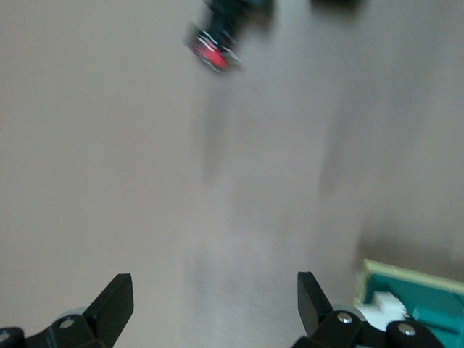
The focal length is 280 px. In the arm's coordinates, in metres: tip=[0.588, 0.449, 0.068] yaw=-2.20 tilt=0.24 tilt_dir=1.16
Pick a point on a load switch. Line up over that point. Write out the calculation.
Load switch: at (386, 307)
Spot straight below the gripper: (238, 235)
Gap right in the image ≈ 0.101 m
Gap up in the image ≈ -0.025 m
Image right, in the arm's axes = (cos(yaw), sin(yaw)) = (cos(-2.20), sin(-2.20)) = (-0.589, -0.808)
Image up, in the arm's axes = (-sin(yaw), cos(yaw)) = (0.808, -0.589)
Move = gap right × image right + gap up × image up = 0.101 × (-0.589, -0.808) + (-0.025) × (0.808, -0.589) = (-0.080, -0.067) m
New position = tip + move = (0.588, 0.449) + (-0.080, -0.067) = (0.508, 0.382) m
Distance to move = √((-0.080)² + (-0.067)²) = 0.104 m
Lined up already (within 0.02 m)? 0.104 ≥ 0.02, so no
